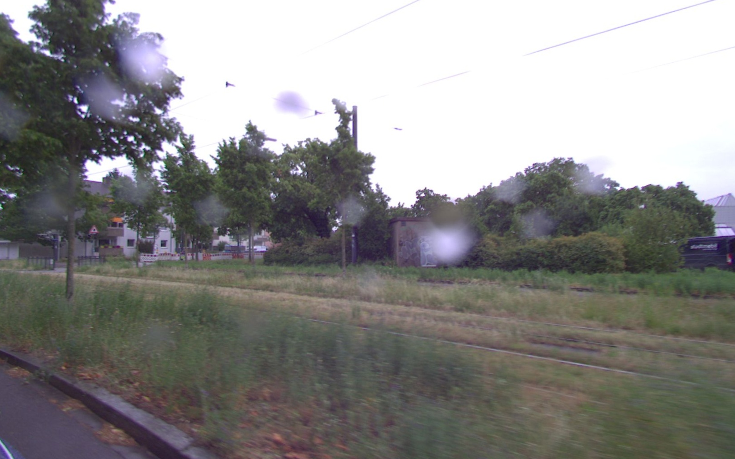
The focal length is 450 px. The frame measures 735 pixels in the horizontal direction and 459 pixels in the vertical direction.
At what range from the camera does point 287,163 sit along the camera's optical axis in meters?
36.4

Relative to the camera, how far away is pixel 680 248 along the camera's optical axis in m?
20.8

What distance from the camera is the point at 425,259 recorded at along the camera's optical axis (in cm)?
3008

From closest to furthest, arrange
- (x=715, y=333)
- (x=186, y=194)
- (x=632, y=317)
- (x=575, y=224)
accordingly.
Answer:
(x=715, y=333), (x=632, y=317), (x=186, y=194), (x=575, y=224)

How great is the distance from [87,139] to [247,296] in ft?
27.8

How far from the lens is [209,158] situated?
20801mm

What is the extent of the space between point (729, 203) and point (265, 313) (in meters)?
91.0

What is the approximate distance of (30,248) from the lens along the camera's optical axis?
61.1m

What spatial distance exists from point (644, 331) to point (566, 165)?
238 feet

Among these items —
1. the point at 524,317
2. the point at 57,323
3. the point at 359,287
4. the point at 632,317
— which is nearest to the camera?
the point at 57,323

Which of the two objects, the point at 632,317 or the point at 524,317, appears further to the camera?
the point at 524,317

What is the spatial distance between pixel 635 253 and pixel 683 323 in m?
15.3

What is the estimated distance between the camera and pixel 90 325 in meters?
8.24

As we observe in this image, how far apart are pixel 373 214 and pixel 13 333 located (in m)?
23.7

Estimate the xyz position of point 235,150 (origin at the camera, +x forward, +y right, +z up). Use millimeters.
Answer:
(21209, -6198, 3606)

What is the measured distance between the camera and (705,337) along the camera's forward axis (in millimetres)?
7987

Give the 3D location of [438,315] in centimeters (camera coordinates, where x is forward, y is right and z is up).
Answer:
(1044, 167, -194)

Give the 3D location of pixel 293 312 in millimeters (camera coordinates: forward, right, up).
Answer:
(10966, -1815, -1963)

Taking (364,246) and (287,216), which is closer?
(364,246)

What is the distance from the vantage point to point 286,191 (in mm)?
34283

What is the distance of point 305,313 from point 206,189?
16.5m

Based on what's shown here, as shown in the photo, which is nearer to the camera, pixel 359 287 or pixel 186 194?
pixel 359 287

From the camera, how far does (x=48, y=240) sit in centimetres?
5855
